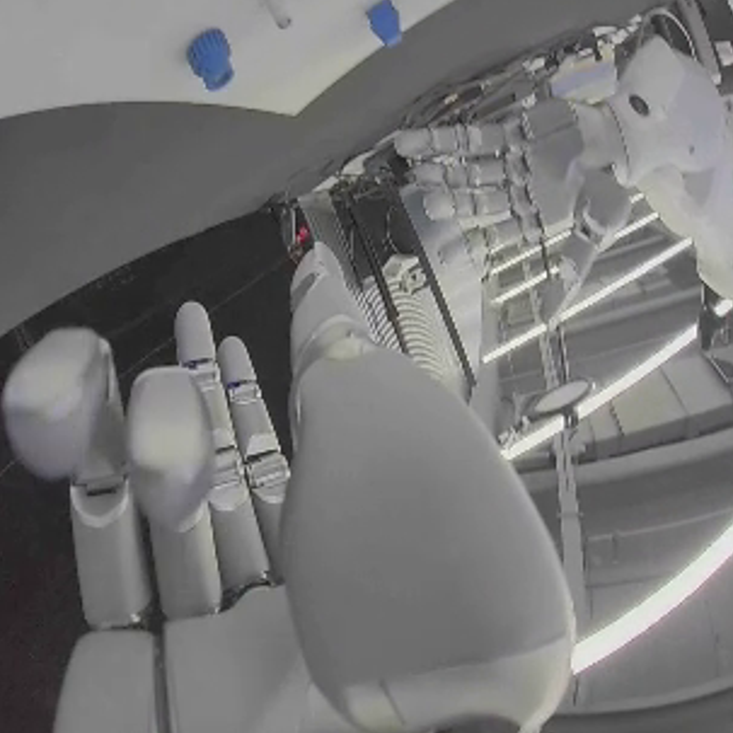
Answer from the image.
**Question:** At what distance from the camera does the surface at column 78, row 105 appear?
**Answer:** about 4 inches

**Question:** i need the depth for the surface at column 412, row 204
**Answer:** about 24 inches

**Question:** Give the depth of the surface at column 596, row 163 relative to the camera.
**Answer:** about 8 inches

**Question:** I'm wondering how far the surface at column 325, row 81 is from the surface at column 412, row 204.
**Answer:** about 15 inches

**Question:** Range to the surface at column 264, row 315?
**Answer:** about 35 inches

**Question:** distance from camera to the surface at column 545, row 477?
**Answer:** about 126 inches

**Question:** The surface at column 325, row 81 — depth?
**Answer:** about 10 inches

